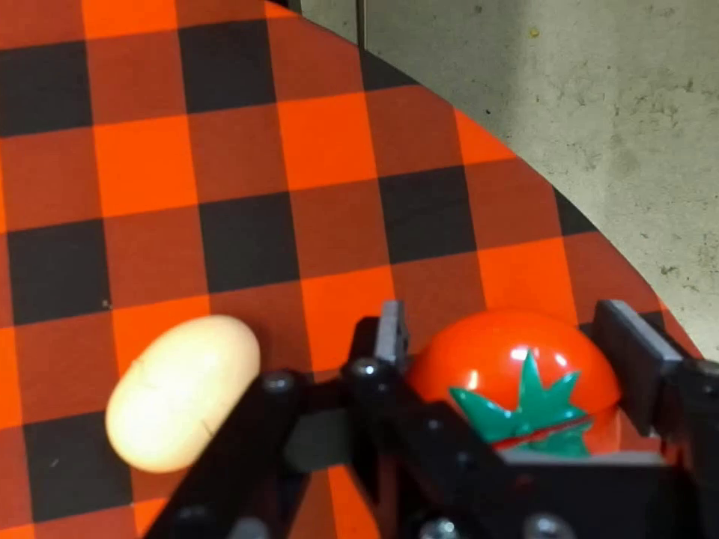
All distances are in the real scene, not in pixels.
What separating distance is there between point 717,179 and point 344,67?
3.279ft

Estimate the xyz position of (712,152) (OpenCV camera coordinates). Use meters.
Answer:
(0.666, -0.222, 0.994)

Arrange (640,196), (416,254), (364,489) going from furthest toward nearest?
(640,196), (416,254), (364,489)

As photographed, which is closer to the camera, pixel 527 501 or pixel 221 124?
pixel 527 501

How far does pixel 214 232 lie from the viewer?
0.828 feet

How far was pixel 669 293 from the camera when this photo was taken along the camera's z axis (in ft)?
3.18

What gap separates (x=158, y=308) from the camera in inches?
9.80

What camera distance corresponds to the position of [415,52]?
1010mm

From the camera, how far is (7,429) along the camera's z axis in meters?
0.24

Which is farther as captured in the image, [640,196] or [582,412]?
[640,196]

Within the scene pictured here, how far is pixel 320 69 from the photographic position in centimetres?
25.8

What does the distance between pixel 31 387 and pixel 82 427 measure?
0.091 ft

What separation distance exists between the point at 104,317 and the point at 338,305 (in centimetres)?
10.2

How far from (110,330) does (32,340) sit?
1.28 inches

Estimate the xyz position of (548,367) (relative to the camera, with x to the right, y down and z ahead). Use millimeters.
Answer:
(48, 25, 137)

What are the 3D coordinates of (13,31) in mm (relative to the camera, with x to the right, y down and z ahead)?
(-155, -107, 260)

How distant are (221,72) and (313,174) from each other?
0.209 feet

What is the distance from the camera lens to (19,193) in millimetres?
254

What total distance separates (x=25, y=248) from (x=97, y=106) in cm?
7.1

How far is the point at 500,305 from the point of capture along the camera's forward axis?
0.25m

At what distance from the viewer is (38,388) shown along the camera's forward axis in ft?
0.81

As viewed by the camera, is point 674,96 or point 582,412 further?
point 674,96

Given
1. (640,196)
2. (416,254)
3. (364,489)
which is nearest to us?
(364,489)
